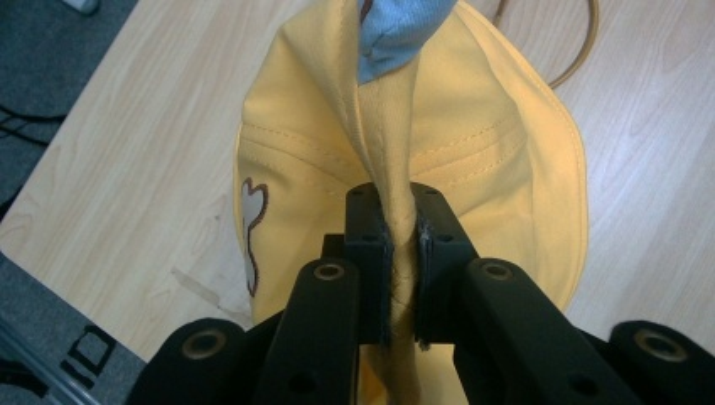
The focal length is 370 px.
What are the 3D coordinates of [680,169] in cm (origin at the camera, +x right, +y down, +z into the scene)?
(25.0, -2.6, 28.1)

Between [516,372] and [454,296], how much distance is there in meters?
0.028

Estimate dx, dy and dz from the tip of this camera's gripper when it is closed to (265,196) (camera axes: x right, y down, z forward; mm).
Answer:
(-45, -10, 29)

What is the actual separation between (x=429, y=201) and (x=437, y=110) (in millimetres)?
56

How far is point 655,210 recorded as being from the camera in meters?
0.280

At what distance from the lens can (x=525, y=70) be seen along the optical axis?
193 mm

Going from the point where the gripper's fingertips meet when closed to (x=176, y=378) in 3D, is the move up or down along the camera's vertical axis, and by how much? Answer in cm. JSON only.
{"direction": "down", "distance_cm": 1.7}

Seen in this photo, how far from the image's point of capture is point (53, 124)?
111.6cm

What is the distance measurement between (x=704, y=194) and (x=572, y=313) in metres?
0.134

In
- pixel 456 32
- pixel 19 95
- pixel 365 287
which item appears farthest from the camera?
pixel 19 95

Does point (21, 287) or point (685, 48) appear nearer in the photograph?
point (685, 48)

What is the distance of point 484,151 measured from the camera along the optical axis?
0.142m

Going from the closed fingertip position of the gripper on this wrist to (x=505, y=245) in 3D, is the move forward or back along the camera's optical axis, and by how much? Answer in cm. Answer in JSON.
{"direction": "forward", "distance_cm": 3.4}

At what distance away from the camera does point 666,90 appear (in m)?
0.290

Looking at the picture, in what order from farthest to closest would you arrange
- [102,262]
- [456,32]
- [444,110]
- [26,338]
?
[26,338], [102,262], [456,32], [444,110]

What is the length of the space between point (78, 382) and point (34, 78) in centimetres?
93.3

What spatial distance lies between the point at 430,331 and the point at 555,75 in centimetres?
29.7

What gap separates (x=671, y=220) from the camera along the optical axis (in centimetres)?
27.8

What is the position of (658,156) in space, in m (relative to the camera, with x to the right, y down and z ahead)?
(0.236, -0.037, 0.285)

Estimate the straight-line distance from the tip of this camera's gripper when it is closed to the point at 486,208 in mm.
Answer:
53

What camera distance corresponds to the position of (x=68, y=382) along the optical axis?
101.2 cm

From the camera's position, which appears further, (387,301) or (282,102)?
(282,102)

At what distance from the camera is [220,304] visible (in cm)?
32.2

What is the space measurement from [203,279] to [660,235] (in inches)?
14.79

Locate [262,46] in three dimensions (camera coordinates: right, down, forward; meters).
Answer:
(-0.091, -0.150, 0.348)

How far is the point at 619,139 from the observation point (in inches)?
11.43

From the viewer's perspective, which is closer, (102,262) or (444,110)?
(444,110)
